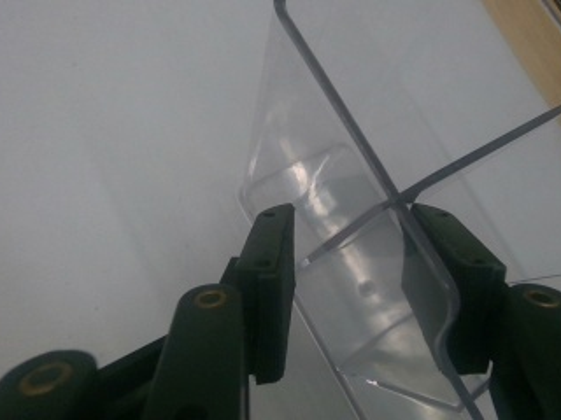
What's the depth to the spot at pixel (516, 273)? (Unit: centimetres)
It's about 17.9 centimetres away.
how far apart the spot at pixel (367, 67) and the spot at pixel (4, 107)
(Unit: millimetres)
That's roughly 161 millimetres.
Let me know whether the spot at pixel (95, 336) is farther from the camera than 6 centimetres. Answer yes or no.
yes
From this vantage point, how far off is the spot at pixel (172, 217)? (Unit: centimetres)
Approximately 15.3 centimetres.
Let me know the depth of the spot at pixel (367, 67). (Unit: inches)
The spot at pixel (367, 67) sits about 7.7 inches away.
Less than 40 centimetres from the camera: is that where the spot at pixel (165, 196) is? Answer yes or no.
yes
